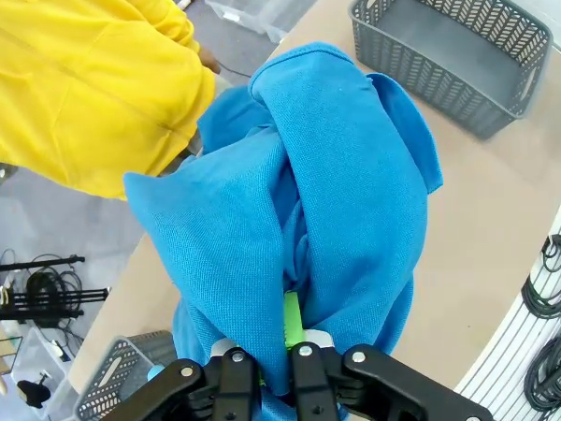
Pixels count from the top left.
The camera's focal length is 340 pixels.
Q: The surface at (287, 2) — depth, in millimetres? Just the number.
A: 1532
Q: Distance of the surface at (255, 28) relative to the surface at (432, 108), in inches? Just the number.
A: 52.5
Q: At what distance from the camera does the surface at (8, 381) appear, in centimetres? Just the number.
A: 172.0
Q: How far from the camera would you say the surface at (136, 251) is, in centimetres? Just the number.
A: 58.5
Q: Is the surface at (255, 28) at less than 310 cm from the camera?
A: Yes
